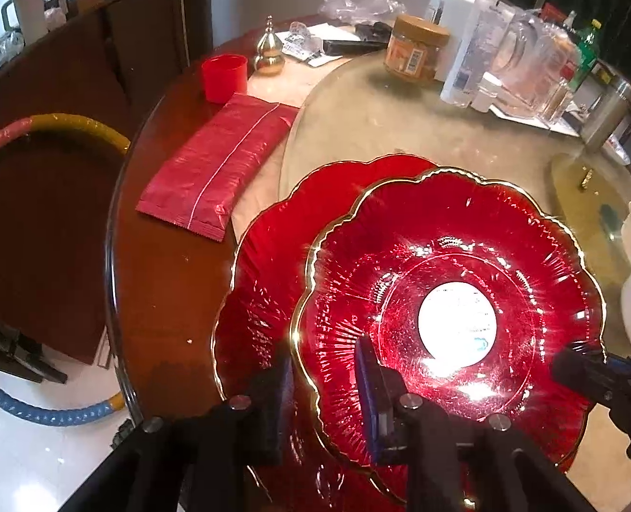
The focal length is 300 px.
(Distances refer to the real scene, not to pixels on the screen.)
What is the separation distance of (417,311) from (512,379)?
6.9 centimetres

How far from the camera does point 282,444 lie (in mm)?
68

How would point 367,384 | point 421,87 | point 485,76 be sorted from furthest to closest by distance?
point 421,87 > point 485,76 > point 367,384

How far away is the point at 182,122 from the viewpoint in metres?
0.28

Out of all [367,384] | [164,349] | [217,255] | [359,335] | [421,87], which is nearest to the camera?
[367,384]

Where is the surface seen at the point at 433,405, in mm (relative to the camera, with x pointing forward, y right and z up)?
(73, 34, -43)

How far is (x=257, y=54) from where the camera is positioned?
0.31 meters

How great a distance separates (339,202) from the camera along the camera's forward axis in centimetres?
13.9

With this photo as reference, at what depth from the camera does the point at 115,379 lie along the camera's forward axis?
2.474 feet

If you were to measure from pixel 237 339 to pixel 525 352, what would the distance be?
15.0 cm

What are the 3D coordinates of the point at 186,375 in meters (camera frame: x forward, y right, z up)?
(0.163, -0.083, -0.074)

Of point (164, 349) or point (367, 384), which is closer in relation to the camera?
point (367, 384)

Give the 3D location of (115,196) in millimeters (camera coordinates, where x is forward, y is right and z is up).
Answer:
(224, -185, 57)

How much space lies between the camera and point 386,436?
6.6 centimetres

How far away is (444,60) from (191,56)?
1464 mm

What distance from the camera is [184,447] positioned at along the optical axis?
64mm

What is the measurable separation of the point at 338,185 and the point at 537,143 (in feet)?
1.44

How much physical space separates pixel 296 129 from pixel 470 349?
0.24 m

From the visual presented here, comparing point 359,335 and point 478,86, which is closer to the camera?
point 359,335

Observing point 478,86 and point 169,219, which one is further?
point 478,86

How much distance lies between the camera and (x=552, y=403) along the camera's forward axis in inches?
4.07

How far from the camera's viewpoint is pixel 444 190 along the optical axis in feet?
0.49

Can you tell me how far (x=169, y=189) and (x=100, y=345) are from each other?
934 mm
